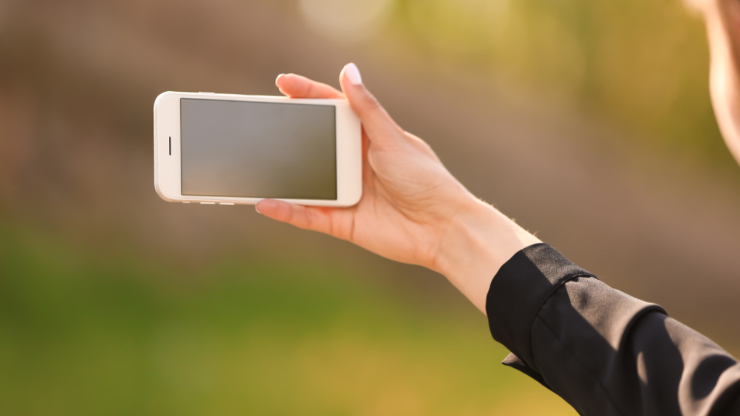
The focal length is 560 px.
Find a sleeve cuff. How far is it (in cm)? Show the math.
Position in the image: (525, 295)
Edge pixels: (500, 341), (552, 248)
Span in the image = sqrt((552 - 500)^2 + (341 - 248)^2) = 107 px
Real span ≈ 6.0 cm
Distance from the camera = focal length * real span / span in the image = 560 * 6.0 / 107 = 31.4 cm
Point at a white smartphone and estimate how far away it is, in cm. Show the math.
Position in the image: (256, 150)
Edge pixels: (154, 143), (361, 155)
Span in the image = sqrt((361 - 154)^2 + (155 - 143)^2) = 207 px
Real span ≈ 14.8 cm
Distance from the camera = focal length * real span / span in the image = 560 * 14.8 / 207 = 40.0 cm
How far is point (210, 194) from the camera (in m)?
0.39
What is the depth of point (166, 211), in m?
0.54
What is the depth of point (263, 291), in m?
0.56
